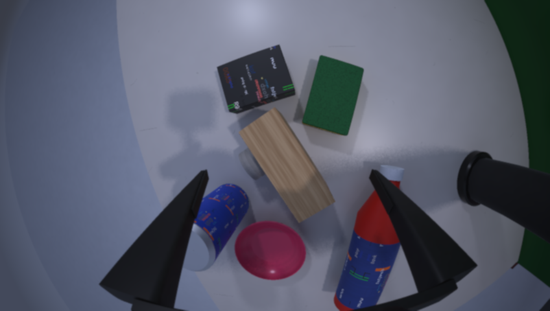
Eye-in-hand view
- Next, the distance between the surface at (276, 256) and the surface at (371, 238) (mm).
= 140
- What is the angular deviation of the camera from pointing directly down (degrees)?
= 9
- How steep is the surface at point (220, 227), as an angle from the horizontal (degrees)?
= 90
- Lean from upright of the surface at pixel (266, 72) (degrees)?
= 90
